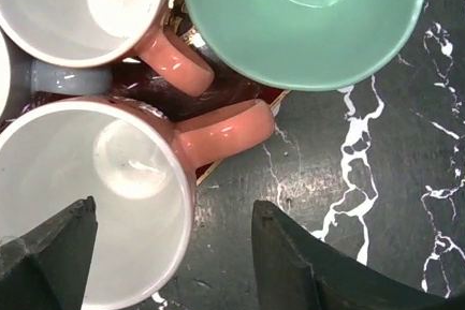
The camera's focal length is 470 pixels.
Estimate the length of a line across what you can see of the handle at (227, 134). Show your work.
True size ≈ 2.1 cm
Edge pixels: (218, 109), (235, 154)
Size in the image = sqrt((235 - 218)^2 + (154 - 109)^2) = 48 px
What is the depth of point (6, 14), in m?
0.175
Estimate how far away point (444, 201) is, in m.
0.265
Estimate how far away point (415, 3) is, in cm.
17.7
